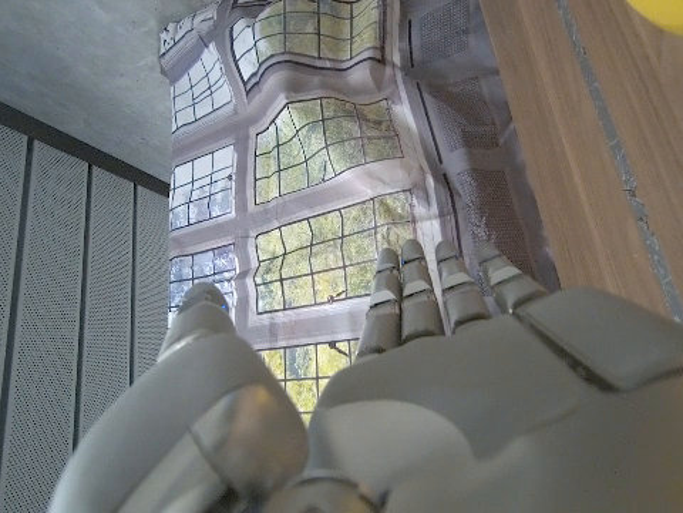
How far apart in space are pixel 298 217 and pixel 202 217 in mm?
273

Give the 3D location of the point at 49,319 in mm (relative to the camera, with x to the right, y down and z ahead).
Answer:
(-1017, 206, 1201)

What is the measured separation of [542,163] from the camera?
46.4 cm

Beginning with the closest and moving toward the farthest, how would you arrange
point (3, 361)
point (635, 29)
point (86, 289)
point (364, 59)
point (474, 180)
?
point (635, 29) < point (474, 180) < point (364, 59) < point (3, 361) < point (86, 289)

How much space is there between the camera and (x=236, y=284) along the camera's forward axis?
0.697 m

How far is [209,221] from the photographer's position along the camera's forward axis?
2.517ft

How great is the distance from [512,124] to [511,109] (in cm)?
2.6

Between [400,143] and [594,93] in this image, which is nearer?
[594,93]

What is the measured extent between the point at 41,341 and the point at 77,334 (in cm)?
10.7

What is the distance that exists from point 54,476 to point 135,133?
1.193 meters

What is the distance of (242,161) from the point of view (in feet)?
2.483

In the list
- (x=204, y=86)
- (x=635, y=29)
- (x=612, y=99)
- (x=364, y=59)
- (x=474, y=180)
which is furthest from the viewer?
(x=204, y=86)

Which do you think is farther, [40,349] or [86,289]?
[86,289]

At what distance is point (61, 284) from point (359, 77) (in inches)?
50.89

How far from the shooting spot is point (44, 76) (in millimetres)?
1151

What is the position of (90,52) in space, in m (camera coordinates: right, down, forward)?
(-0.780, -0.587, 1.083)

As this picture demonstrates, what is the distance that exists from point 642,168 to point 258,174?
65.2cm

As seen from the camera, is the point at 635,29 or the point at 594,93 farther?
the point at 594,93

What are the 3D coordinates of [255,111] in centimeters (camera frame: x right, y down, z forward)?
(-19.6, -30.7, 76.3)

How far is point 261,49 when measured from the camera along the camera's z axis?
71.6 centimetres

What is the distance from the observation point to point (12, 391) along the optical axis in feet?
3.519

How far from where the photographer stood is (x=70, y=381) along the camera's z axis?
3.990 ft

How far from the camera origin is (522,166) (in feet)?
1.802
